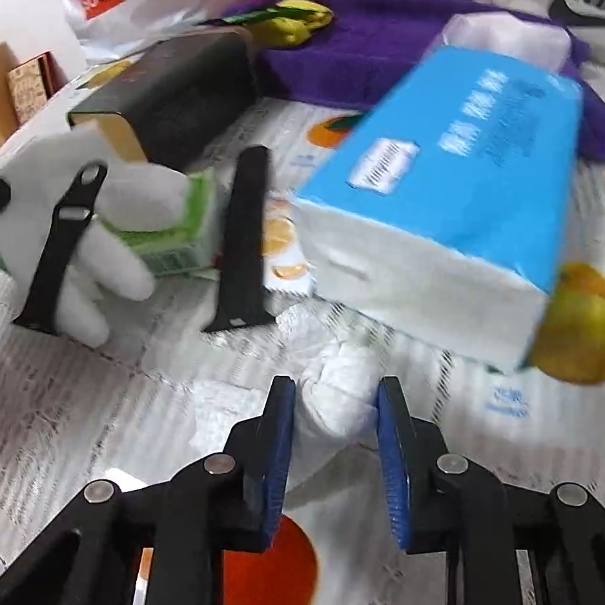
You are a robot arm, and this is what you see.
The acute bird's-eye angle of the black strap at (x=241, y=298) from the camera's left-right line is 89°.
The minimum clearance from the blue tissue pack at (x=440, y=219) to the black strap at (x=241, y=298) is 2 cm.
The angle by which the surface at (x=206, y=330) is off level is 0°.
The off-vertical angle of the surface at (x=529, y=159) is 86°.
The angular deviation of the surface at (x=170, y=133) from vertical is 1°.
